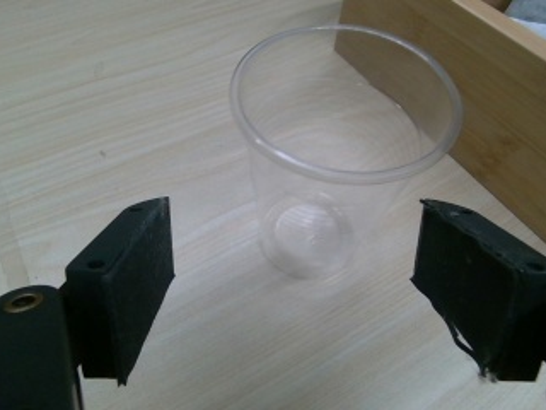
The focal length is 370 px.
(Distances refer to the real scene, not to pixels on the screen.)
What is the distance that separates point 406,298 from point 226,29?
0.776 ft

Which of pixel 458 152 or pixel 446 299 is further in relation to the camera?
pixel 458 152

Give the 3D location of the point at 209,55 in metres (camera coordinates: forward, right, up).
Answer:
(0.271, -0.048, 0.110)

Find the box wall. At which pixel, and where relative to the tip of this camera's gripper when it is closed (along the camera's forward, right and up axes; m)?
(516, 128), offset (0.069, 0.111, 0.044)

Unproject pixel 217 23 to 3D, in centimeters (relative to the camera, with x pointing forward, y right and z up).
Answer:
(29.4, -4.5, 14.6)

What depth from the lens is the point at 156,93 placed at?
24.7 centimetres

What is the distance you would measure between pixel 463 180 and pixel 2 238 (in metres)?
0.253

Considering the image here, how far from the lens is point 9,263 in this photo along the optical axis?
6.99 inches

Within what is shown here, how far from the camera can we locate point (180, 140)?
0.739 ft

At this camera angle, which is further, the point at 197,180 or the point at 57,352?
the point at 197,180

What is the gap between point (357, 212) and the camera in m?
0.115

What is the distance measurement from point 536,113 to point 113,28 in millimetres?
288

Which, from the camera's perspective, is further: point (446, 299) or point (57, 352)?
point (446, 299)

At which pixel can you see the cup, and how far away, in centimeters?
(343, 154), 16.5 centimeters

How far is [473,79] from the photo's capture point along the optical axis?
0.191m

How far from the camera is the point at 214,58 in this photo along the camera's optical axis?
0.882ft

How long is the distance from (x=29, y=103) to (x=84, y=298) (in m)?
0.229

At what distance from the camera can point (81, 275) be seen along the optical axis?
66 mm

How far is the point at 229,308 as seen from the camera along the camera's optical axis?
0.562ft
